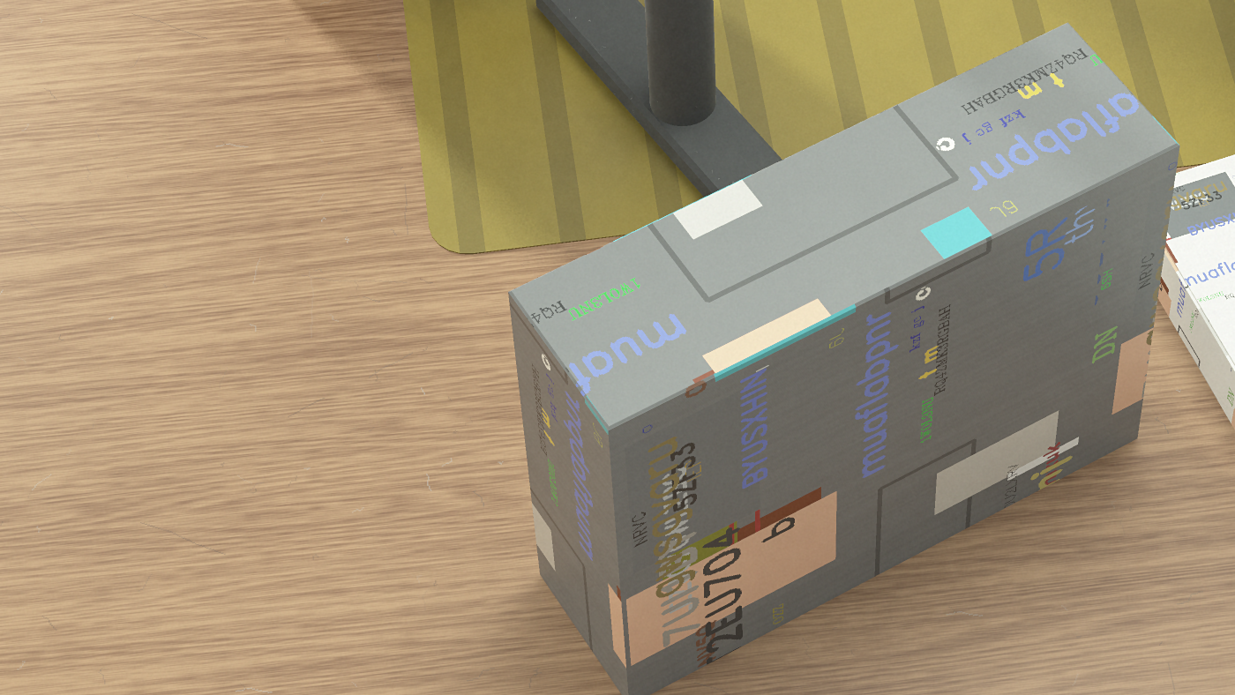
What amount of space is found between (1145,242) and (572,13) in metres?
0.29

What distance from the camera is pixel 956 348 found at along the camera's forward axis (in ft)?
3.44

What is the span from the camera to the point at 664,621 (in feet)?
3.52

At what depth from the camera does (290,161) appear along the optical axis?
4.097 ft

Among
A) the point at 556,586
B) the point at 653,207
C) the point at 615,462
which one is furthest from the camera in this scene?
the point at 653,207

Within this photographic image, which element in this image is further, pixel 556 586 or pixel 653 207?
pixel 653 207

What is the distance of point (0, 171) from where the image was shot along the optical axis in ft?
4.11

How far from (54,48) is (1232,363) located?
18.44 inches

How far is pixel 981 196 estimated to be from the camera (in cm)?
102.0

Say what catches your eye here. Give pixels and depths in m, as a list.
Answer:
- box (842,357): 1.015 m

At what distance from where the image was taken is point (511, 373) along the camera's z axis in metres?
1.19

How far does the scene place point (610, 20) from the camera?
4.158ft

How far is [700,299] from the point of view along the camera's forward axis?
1001mm

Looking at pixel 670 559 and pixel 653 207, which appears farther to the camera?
pixel 653 207

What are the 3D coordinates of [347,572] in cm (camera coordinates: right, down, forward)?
(-9.2, 7.7, 113.8)

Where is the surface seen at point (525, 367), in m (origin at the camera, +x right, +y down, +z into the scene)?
(-0.028, 0.006, 1.028)

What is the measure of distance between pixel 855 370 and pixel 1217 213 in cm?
21.6

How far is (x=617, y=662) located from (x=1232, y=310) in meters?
0.25
